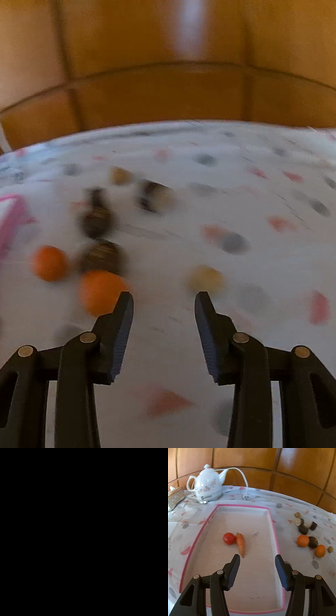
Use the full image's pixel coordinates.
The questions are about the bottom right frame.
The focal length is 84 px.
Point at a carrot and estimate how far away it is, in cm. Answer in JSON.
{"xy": [241, 543], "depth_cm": 18.3}
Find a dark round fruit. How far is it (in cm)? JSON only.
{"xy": [313, 542], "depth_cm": 22.4}
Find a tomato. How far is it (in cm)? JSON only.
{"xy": [229, 538], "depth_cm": 18.1}
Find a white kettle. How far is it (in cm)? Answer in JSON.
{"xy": [208, 486], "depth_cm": 28.2}
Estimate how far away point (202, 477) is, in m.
0.253
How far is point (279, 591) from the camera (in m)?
0.125
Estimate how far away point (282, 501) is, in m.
0.424
